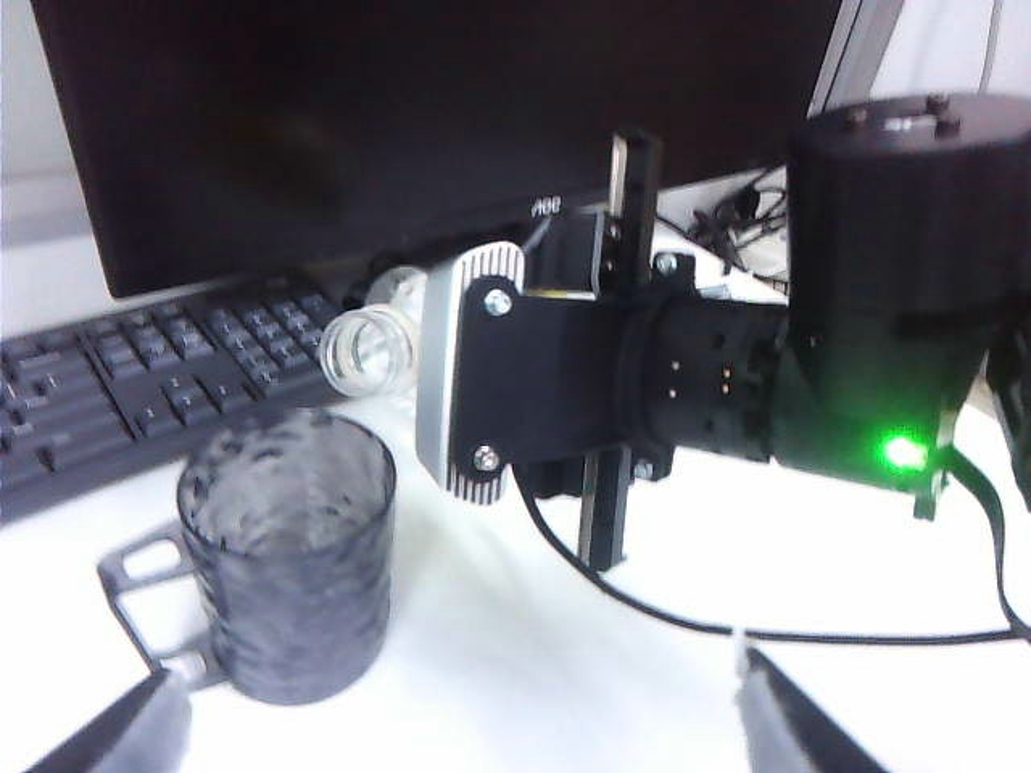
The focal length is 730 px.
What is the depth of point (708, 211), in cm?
77.9
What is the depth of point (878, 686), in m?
0.343
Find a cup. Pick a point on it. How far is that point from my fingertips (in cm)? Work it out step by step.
Where the fingertips would meet: pixel (457, 681), depth ~ 9.5 cm
Cup: pixel (281, 535), depth ~ 33.9 cm
Forward = object depth - fingertip depth = 33.9 - 9.5 = 24.4 cm
Right of the fingertips ~ -10.5 cm
Down from the fingertips ~ 3.0 cm
Total distance = sqrt(forward**2 + right**2 + down**2) = sqrt(24.4**2 + (-10.5)**2 + 3.0**2) = 26.7 cm
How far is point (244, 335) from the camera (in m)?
0.447
